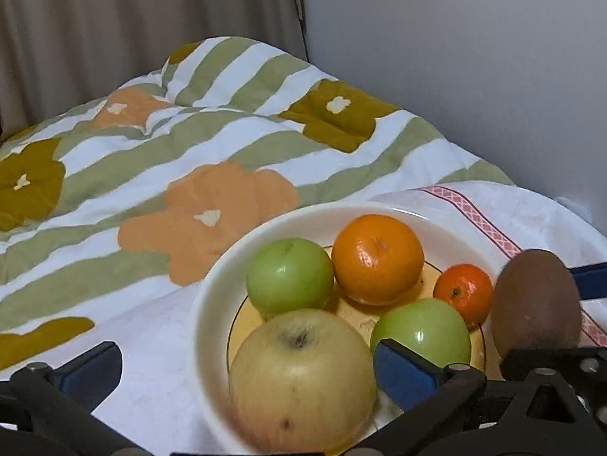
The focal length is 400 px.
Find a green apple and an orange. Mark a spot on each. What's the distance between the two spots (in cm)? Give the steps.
Green apple: pixel (290, 275), depth: about 22.3 cm
Orange: pixel (378, 256), depth: about 22.5 cm
Offset across the image: about 5.4 cm
Depth offset = 22.5 - 22.3 = 0.2 cm
Total distance = sqrt(offset across the image^2 + depth offset^2) = sqrt(5.4^2 + 0.2^2) = 5.4 cm
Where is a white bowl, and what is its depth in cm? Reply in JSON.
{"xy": [222, 292], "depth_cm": 25.1}
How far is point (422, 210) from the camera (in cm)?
30.8
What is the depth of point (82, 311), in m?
0.53
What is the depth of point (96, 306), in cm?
52.8
